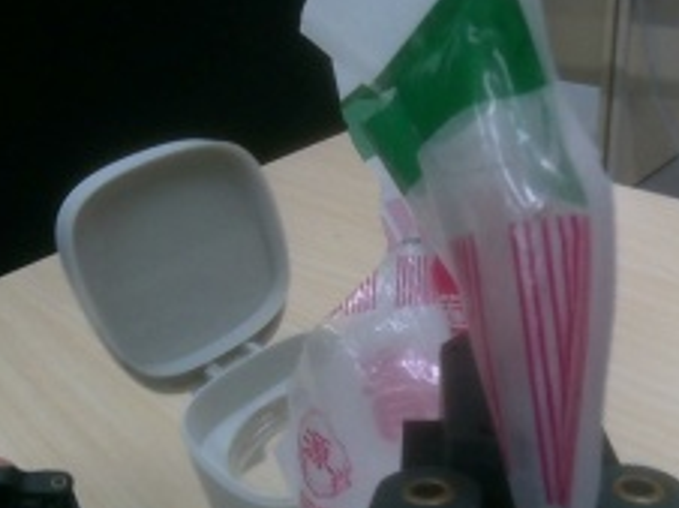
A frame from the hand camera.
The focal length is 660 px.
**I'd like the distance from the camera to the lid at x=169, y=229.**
Roughly 21.5 centimeters from the viewpoint.

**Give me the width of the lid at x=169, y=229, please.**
Around 7.6 centimeters, I'd say.

